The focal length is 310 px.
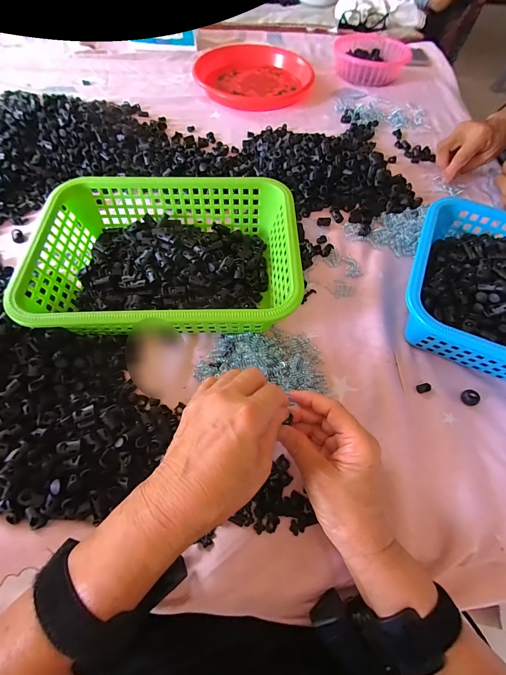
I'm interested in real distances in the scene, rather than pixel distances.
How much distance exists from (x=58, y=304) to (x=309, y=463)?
0.328 meters

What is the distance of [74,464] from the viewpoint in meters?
0.270

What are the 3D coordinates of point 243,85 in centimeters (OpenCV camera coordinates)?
(-2.0, -54.9, 66.6)

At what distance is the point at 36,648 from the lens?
0.533 ft

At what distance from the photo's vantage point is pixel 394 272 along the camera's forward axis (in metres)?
0.433

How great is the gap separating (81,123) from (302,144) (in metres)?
0.360

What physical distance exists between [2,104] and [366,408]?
0.724m

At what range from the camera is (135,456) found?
0.942 feet

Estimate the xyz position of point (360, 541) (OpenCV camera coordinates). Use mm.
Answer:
(81, 154, 231)

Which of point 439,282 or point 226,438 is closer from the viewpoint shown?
point 226,438

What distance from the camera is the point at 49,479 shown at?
0.875ft

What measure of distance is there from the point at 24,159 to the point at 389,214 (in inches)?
23.12

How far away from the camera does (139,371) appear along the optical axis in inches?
13.84

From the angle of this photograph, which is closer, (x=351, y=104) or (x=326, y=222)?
(x=326, y=222)

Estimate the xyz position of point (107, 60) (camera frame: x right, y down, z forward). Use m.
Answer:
(-0.336, -0.638, 0.703)

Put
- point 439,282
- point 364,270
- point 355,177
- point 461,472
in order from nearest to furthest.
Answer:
1. point 461,472
2. point 439,282
3. point 364,270
4. point 355,177

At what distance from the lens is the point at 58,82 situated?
659 millimetres

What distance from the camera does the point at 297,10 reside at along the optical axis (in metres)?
0.869

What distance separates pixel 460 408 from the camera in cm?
34.1

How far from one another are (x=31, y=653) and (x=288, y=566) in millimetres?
184

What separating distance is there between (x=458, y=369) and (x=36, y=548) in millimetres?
462

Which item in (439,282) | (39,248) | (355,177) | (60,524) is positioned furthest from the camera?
(355,177)

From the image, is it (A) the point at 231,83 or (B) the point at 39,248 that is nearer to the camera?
(B) the point at 39,248
